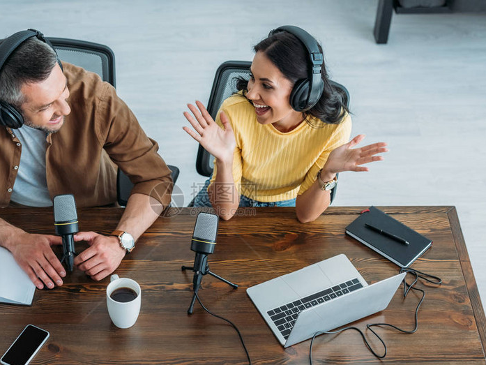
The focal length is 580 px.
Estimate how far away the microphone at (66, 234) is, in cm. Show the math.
Edges: (64, 194), (69, 271)
Actual size parallel to the image plane: about 19.7 cm
Size in pixels = sqrt((69 - 64)^2 + (271 - 194)^2) = 77 px
Depth = focal length * actual size / size in pixels = 580 * 19.7 / 77 = 148.4 cm
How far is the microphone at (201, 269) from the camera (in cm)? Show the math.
Edges: (208, 213), (188, 314)
Actual size parallel to the image plane: about 25.5 cm
Size in pixels = sqrt((208 - 188)^2 + (314 - 213)^2) = 103 px
Depth = focal length * actual size / size in pixels = 580 * 25.5 / 103 = 143.6 cm
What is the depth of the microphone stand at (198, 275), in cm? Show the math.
Edges: (187, 313), (237, 285)
Actual size parallel to the image plane: about 14.7 cm
Size in pixels = sqrt((237 - 187)^2 + (313 - 285)^2) = 57 px
Depth = focal length * actual size / size in pixels = 580 * 14.7 / 57 = 149.6 cm
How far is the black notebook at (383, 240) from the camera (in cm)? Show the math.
Edges: (356, 217), (420, 256)
Actual size parallel to the image plane: about 21.5 cm
Size in pixels = sqrt((420 - 356)^2 + (256 - 217)^2) = 75 px
Depth = focal length * actual size / size in pixels = 580 * 21.5 / 75 = 166.3 cm
